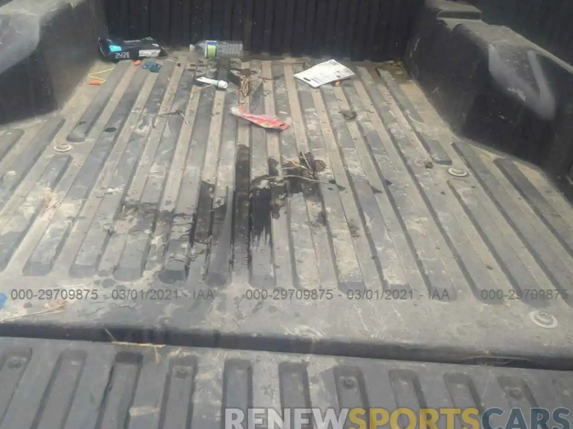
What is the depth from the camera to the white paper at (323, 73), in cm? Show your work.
Edge pixels: (294, 77), (354, 73)
True size across the view ≈ 32.6 cm
Size in pixels = √((354 − 294)² + (77 − 73)²) = 60 px
Focal length ≈ 640 px
Distance = focal length × true size / size in pixels = 640 × 32.6 / 60 = 347.7 cm
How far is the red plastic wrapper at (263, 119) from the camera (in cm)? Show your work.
Edge pixels: (230, 111), (287, 128)
True size across the view ≈ 27.2 cm
Size in pixels = √((287 − 230)² + (128 − 111)²) = 59 px
Distance = focal length × true size / size in pixels = 640 × 27.2 / 59 = 295.1 cm
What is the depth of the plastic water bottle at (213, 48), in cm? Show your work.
Edge pixels: (189, 49), (243, 49)
True size across the view ≈ 30.7 cm
Size in pixels = 243 − 189 = 54 px
Distance = focal length × true size / size in pixels = 640 × 30.7 / 54 = 363.9 cm
